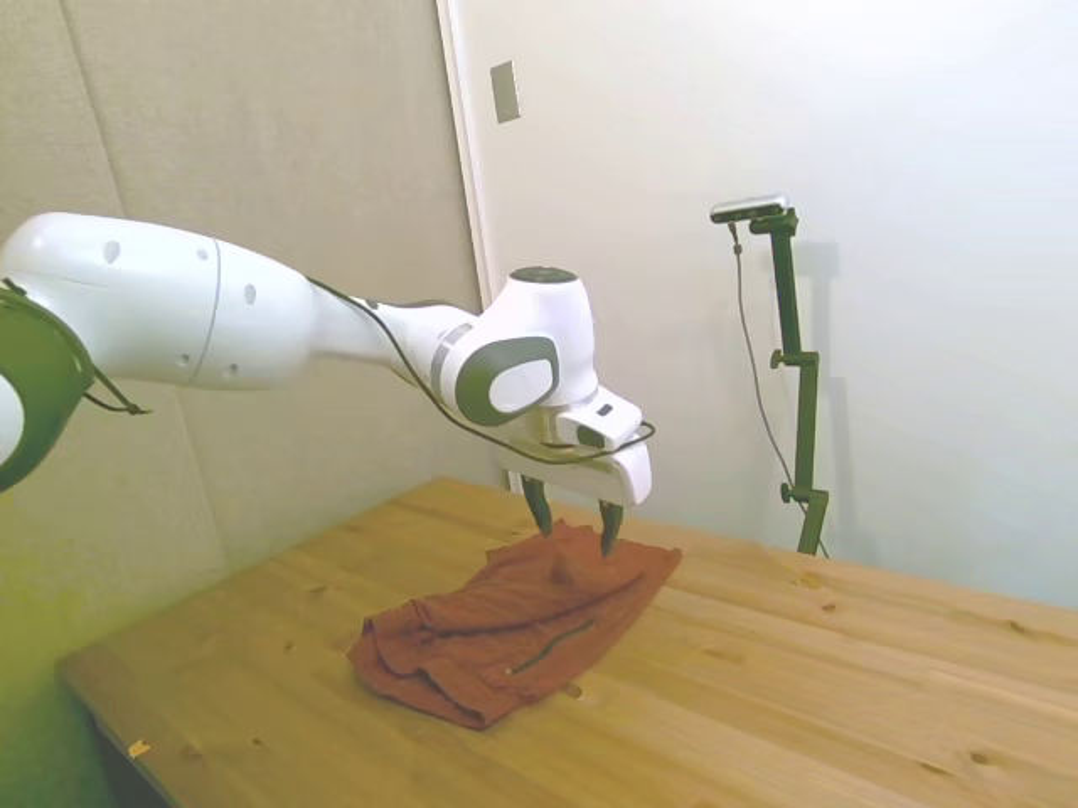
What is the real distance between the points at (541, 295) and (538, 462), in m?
0.22
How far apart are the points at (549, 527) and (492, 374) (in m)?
0.31
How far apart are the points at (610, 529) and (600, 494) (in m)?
0.05
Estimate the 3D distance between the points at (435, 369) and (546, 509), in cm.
27.4
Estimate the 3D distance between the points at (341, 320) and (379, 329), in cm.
4.5
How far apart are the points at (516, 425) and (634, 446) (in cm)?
14.6
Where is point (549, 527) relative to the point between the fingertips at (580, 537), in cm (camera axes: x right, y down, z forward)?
-3.7, -1.0, 1.5
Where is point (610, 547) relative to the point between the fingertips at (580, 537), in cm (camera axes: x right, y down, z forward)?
3.3, 0.4, -3.8
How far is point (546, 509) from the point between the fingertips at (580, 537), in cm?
5.5
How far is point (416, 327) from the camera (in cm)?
66.4
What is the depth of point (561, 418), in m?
0.68
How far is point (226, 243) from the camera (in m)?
0.46
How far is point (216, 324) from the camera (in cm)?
43.9
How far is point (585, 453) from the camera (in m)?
0.72
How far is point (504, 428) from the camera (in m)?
0.77
